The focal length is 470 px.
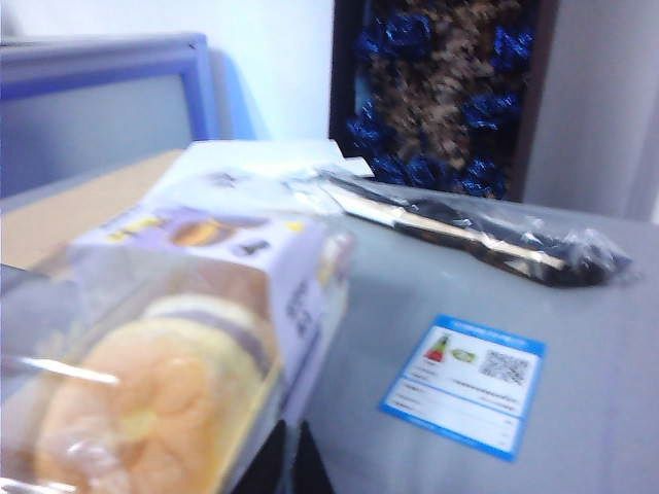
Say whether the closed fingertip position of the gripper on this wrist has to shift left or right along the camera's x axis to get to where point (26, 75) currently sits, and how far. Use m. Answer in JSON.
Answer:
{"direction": "left", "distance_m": 0.320}

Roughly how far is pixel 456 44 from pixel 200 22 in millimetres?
445

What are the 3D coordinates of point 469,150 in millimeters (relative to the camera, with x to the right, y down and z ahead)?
(139, -98, 487)

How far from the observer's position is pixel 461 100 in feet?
1.604

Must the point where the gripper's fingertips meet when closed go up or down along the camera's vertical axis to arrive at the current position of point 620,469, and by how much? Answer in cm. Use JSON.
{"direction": "down", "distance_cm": 3.0}

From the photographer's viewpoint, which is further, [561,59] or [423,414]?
[561,59]

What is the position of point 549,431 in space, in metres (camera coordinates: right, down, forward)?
(0.069, 0.061, 0.153)

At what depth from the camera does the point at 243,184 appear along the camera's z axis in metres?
0.367

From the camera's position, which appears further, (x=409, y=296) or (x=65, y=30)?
(x=65, y=30)

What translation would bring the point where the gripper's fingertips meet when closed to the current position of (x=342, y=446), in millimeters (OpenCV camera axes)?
(11, 27, 54)

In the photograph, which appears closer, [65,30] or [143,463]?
[143,463]

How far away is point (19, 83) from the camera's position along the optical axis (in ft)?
1.621

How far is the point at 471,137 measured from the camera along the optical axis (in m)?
0.483

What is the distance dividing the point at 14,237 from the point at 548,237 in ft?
1.047

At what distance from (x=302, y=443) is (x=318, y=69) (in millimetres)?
663

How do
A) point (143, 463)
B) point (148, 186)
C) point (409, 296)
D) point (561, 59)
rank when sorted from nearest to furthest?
point (143, 463), point (409, 296), point (148, 186), point (561, 59)

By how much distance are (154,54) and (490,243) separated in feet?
1.846

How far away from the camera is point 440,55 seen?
0.498 meters

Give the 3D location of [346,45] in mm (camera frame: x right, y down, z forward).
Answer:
(12, -221, 520)

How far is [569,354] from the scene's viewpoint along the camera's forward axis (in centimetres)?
18.7

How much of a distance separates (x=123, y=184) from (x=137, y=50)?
317mm

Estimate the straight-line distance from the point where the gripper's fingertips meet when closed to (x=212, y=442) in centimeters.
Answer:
1.8

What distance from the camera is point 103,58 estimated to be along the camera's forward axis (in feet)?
1.869

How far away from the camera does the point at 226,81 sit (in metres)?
0.765

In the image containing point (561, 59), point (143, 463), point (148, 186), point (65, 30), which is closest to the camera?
point (143, 463)

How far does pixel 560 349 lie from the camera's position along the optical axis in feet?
0.624

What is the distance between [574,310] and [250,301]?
6.42 inches
